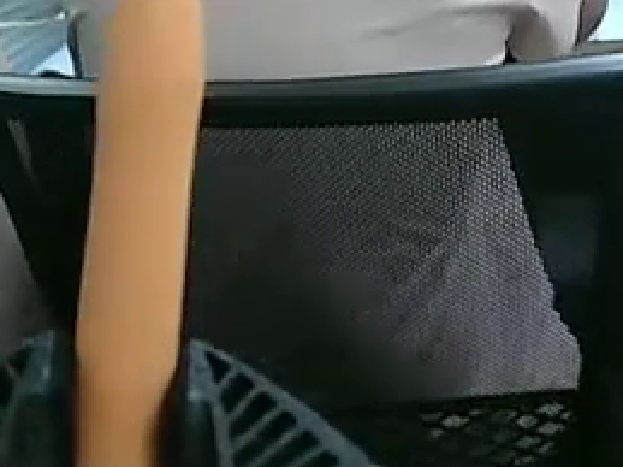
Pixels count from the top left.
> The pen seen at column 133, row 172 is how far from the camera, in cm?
Depth: 12.4 centimetres.
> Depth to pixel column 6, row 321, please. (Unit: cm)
Depth: 139.3 centimetres.
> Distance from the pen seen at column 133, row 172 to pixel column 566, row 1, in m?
Best guess: 0.777 metres.
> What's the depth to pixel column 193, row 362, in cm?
Somewhere near 13.0 centimetres.
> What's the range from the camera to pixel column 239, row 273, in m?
About 0.817 metres from the camera.
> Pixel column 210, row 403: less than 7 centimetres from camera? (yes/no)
No
